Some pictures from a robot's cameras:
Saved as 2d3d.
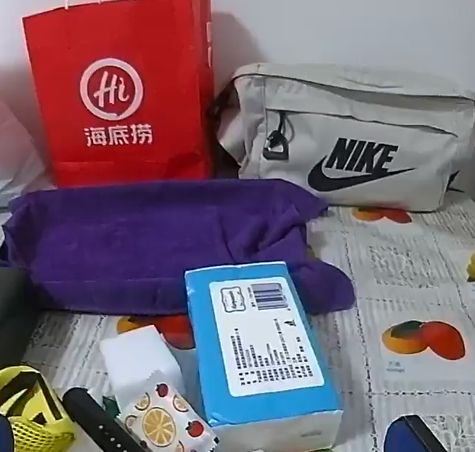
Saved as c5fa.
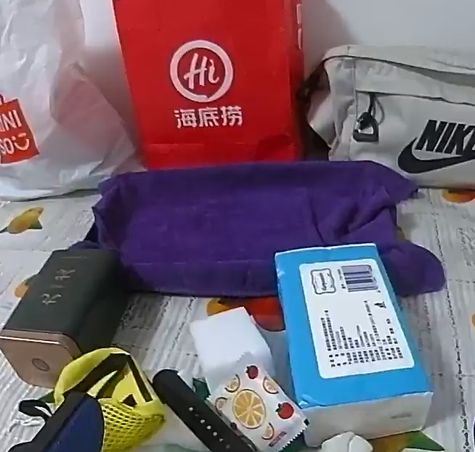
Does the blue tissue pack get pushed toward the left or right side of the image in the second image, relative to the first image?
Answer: Right
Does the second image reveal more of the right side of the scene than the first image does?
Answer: No
